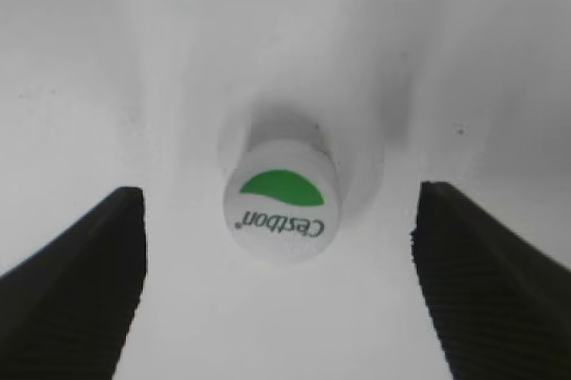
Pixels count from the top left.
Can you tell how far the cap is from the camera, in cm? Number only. 12.7
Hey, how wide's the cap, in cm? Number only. 2.9
